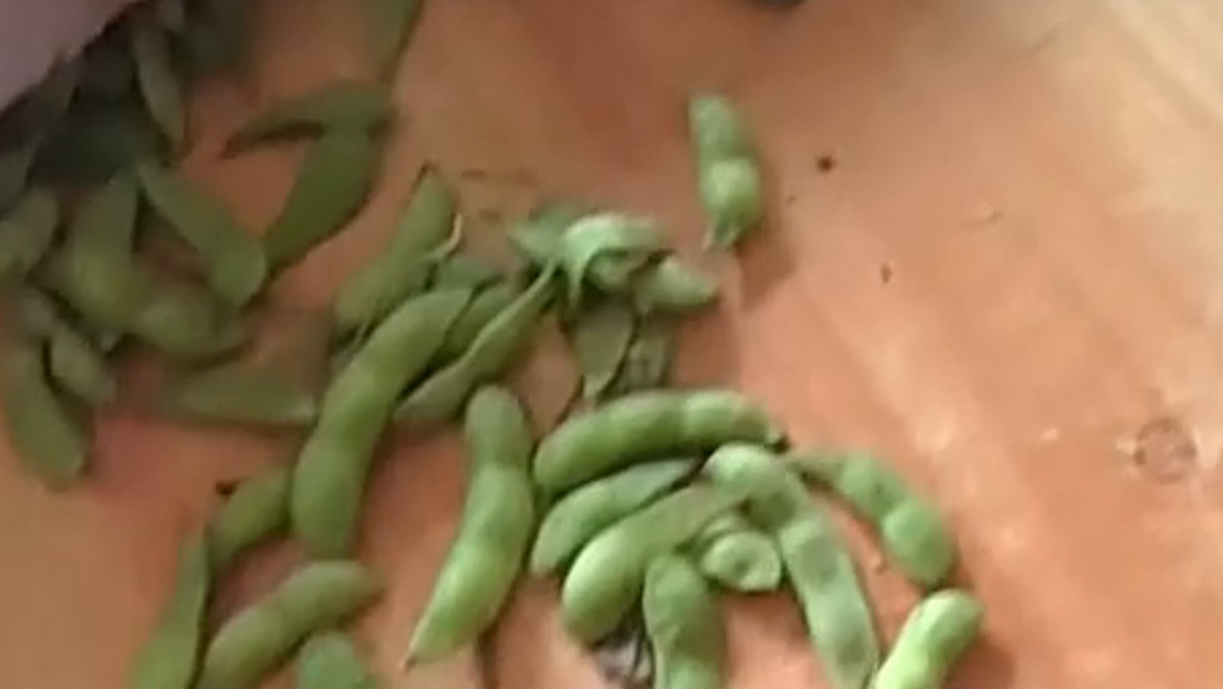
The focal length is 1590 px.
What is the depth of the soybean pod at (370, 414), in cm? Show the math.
Opposite edges: (436, 288), (309, 558)
Real size ≈ 5.7 cm
Size in the image = sqrt((436 - 309)^2 + (558 - 288)^2) = 298 px
Depth = focal length * real size / size in the image = 1590 * 5.7 / 298 = 30.4 cm
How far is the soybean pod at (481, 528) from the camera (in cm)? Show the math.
Opposite edges: (509, 389), (444, 657)
Real size ≈ 5.1 cm
Size in the image = sqrt((509 - 444)^2 + (657 - 389)^2) = 276 px
Depth = focal length * real size / size in the image = 1590 * 5.1 / 276 = 29.4 cm
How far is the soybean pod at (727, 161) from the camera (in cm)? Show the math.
Opposite edges: (708, 92), (738, 244)
Real size ≈ 3.3 cm
Size in the image = sqrt((738 - 708)^2 + (244 - 92)^2) = 155 px
Depth = focal length * real size / size in the image = 1590 * 3.3 / 155 = 33.9 cm
